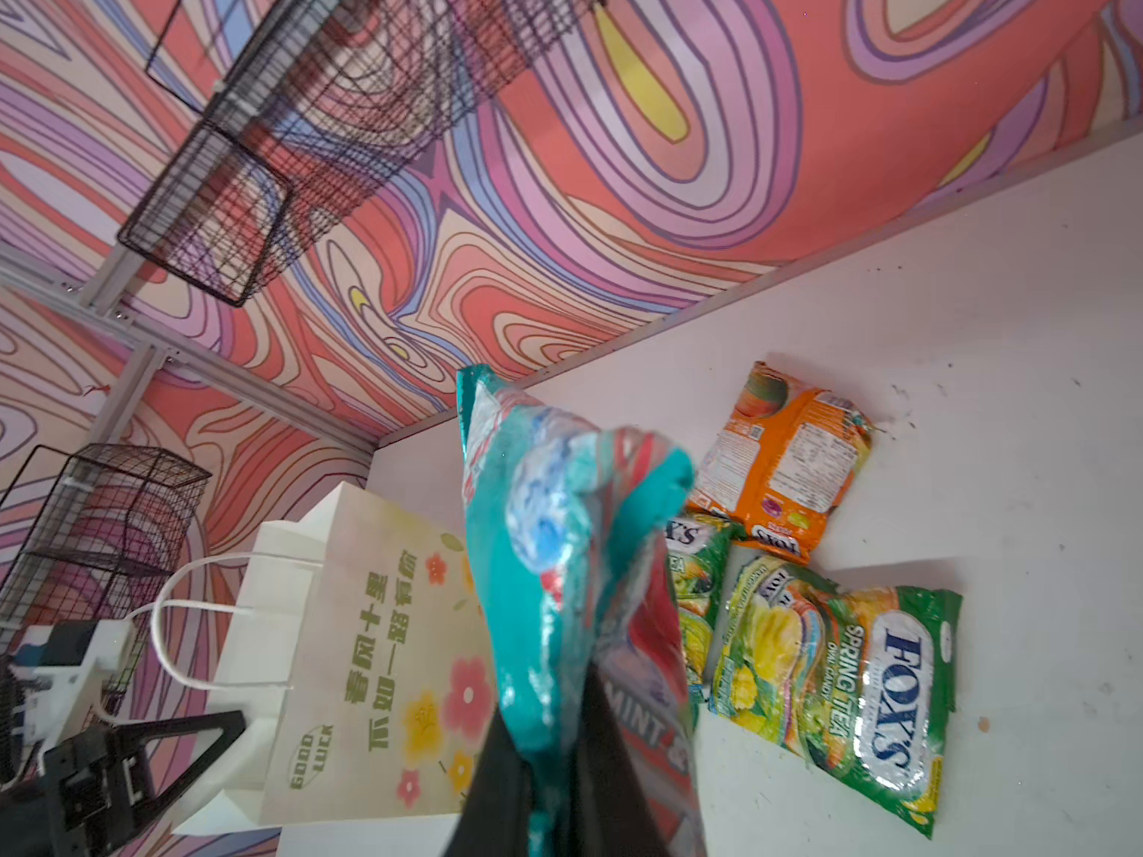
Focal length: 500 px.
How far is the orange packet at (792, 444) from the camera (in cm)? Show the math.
Real span ≈ 13.0 cm
Edges: (746, 530), (822, 389)
Span in pixels = √((822 - 746)² + (530 - 389)²) = 160 px
Depth = focal length × real span / span in pixels = 500 × 13.0 / 160 = 40.6 cm
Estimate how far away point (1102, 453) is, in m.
0.327
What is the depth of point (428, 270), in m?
0.636
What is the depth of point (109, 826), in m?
0.318
